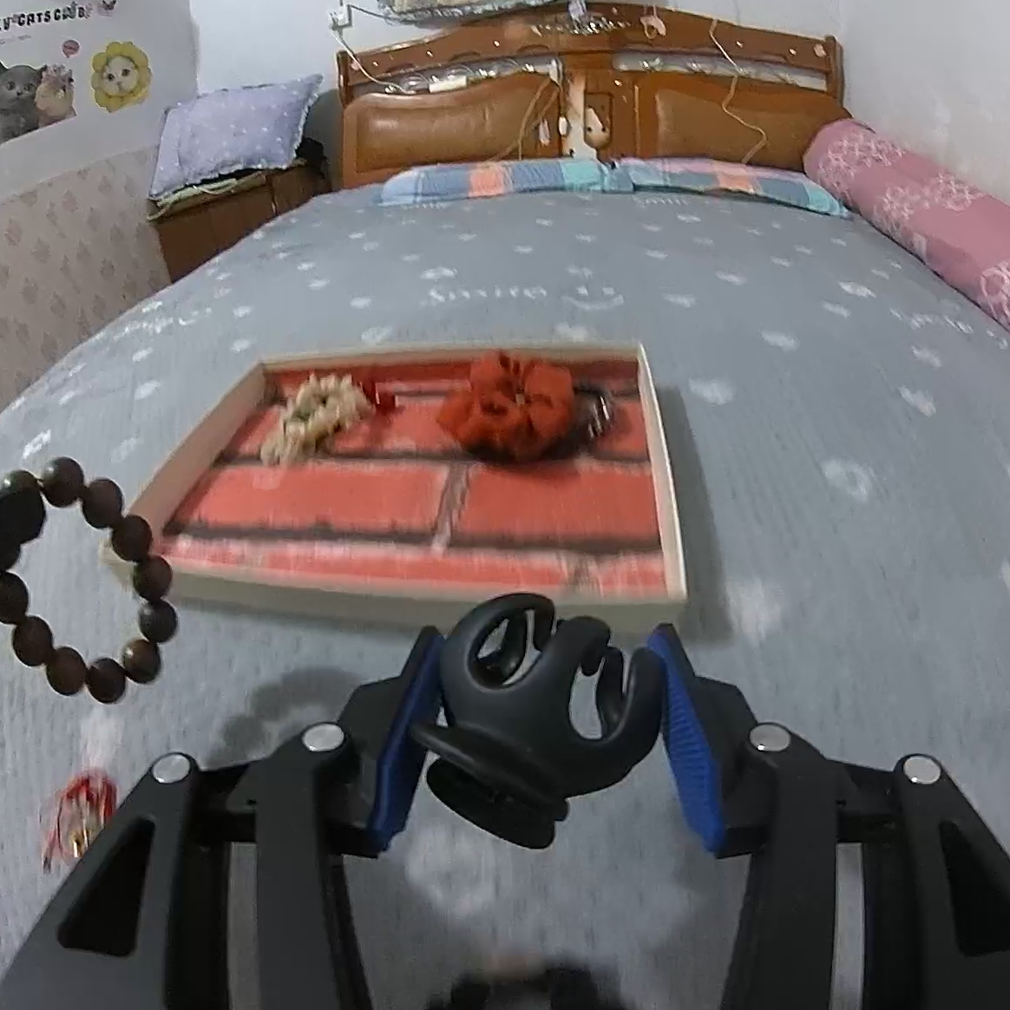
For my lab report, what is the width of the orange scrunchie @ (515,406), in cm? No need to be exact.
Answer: Roughly 8 cm.
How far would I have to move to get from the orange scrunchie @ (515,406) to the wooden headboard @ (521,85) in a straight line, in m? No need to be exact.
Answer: It's about 1.68 m.
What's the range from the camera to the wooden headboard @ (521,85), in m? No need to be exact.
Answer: The camera is 1.38 m from the wooden headboard @ (521,85).
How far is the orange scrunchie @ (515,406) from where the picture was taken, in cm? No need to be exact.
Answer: Looks like 32 cm.
